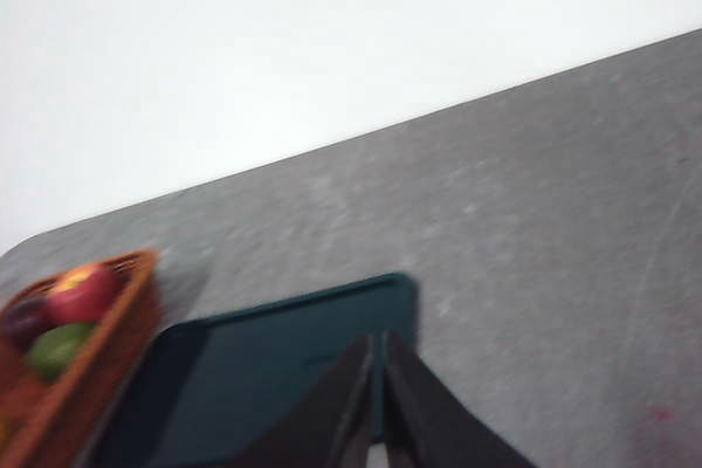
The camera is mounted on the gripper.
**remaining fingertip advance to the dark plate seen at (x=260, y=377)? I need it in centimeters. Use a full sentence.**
The forward offset of the dark plate seen at (x=260, y=377) from the gripper's fingertips along the gripper's axis is 24.6 cm.

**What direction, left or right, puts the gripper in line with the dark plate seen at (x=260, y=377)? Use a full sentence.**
Aligning the TCP with the dark plate seen at (x=260, y=377) requires a shift to the left.

